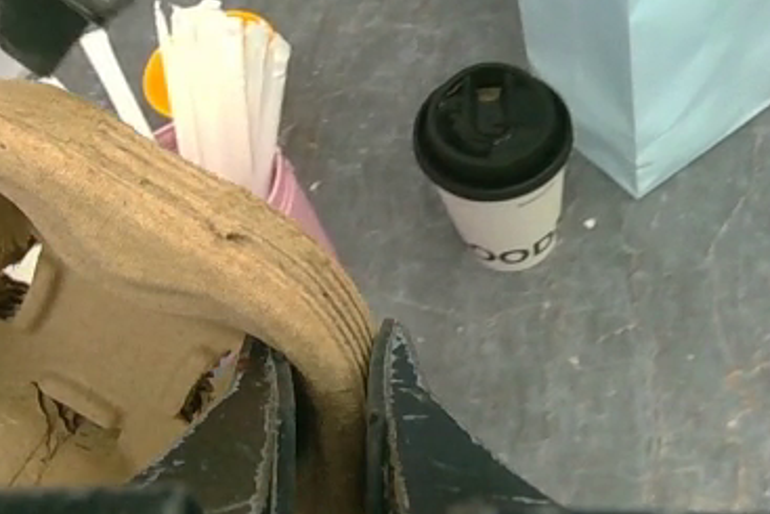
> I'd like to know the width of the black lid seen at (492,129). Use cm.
Roughly 8.2 centimetres.
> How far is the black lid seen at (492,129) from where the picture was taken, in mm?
Its depth is about 455 millimetres.
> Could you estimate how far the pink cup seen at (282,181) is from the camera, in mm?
Maybe 439 millimetres.
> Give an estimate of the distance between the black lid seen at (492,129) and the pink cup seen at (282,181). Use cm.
I get 12.0 centimetres.
